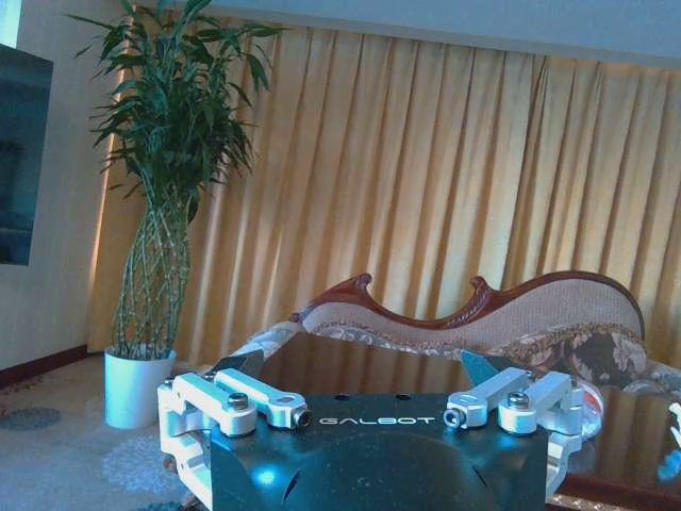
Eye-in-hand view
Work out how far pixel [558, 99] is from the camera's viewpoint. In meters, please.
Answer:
Roughly 2.56 m
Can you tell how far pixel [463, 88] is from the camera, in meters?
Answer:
Roughly 2.58 m
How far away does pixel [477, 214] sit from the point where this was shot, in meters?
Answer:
Roughly 2.58 m
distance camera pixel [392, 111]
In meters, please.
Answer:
Roughly 2.62 m
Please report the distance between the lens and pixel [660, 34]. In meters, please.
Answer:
Roughly 2.06 m
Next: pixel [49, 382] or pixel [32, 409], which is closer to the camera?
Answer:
Pixel [32, 409]
